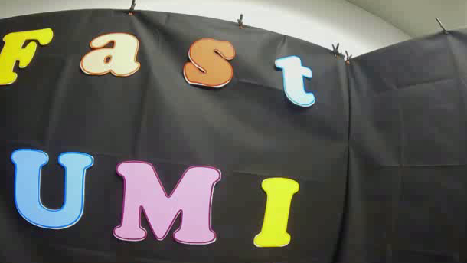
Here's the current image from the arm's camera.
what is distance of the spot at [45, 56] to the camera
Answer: Close to 0.822 metres.
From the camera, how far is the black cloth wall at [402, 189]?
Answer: Roughly 0.831 metres.
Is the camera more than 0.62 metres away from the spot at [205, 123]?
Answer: Yep
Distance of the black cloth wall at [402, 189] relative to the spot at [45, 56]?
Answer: approx 1.621 metres
